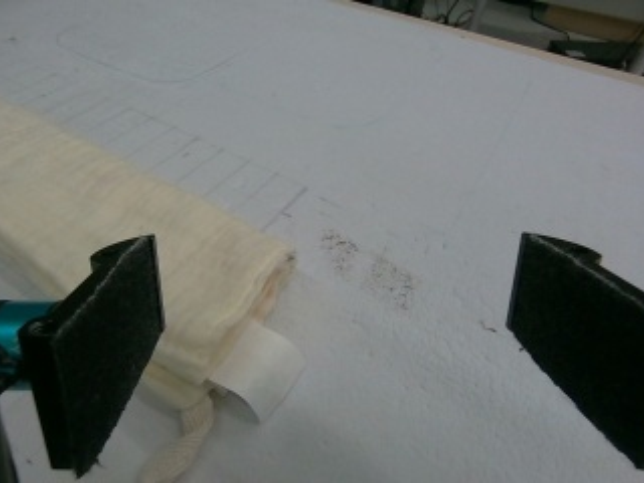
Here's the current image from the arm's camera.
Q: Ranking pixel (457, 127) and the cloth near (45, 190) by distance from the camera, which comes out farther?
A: Pixel (457, 127)
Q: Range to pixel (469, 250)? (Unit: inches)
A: Around 8.5 inches
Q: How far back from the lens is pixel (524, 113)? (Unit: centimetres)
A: Around 31.2 centimetres
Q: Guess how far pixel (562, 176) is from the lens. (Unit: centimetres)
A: Around 26.5 centimetres
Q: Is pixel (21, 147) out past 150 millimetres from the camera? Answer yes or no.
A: Yes
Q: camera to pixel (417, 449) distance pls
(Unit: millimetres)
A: Around 149 millimetres
